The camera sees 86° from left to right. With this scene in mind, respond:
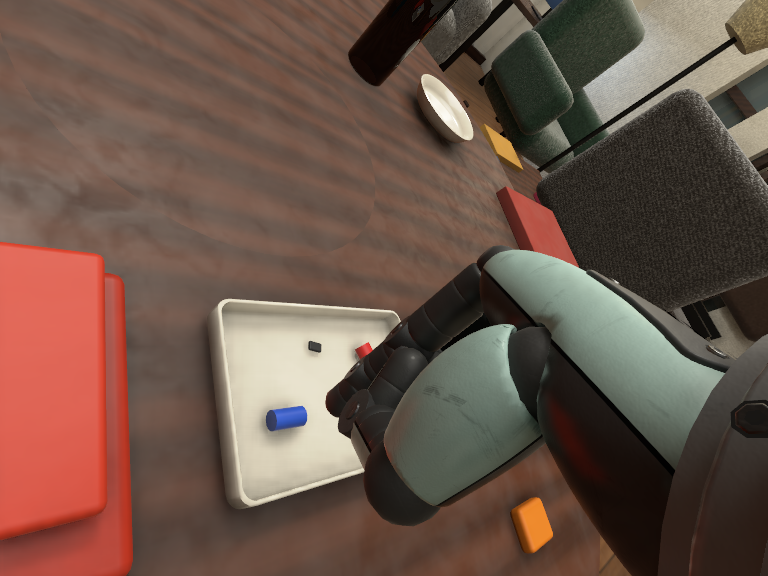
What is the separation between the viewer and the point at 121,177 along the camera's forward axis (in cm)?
29.1

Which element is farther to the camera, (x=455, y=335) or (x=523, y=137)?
(x=523, y=137)

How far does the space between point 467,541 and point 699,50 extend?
3.966 metres

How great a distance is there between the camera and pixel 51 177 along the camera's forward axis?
258 mm

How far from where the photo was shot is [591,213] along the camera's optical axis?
44.59 inches

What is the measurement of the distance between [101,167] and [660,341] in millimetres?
335

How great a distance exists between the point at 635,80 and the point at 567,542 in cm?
386.3

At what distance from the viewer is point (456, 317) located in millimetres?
124

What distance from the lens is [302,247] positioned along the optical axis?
0.383 meters

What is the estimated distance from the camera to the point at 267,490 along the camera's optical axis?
0.857ft

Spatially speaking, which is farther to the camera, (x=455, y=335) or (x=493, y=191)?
(x=493, y=191)

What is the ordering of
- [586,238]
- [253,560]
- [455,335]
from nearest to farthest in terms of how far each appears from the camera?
[455,335] < [253,560] < [586,238]

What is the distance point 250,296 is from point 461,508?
266 mm

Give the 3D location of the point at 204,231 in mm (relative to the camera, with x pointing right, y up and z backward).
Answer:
(-138, 43, -318)

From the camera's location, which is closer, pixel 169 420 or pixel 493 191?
pixel 169 420

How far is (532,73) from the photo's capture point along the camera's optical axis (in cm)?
234.5

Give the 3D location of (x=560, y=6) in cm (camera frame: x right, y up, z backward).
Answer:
(100.3, 160.0, -235.4)

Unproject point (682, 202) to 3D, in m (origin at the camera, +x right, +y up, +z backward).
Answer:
(0.713, 0.204, -0.990)

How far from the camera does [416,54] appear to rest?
2.821 ft

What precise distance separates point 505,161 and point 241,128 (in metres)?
1.777

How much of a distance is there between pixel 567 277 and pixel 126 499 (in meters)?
0.225

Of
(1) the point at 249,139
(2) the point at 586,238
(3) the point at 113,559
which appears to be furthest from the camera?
(2) the point at 586,238

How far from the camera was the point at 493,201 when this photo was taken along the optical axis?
0.789 metres
